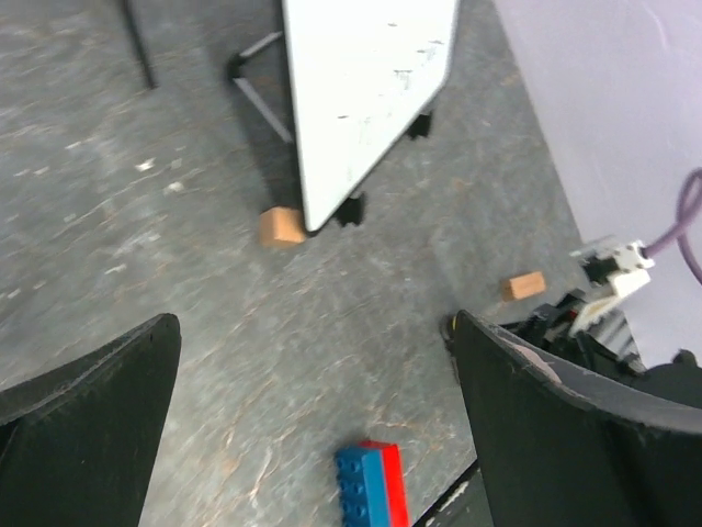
Estimate the camera's range to point [71, 410].
87 mm
Estimate how far from the lens point [280, 429] is.
347 mm
Estimate the true distance between point [353, 31] and point [71, 410].
300 mm
How distant is point [624, 346] from point [216, 306]?
667 mm
How far away does point [370, 390] sit from the point where this was shot?
409 mm
Please tell me whether point [433, 306] or point [624, 346] is farther from the camera.
point [624, 346]
How far is point [353, 31] from where the picture was taken?
317 mm
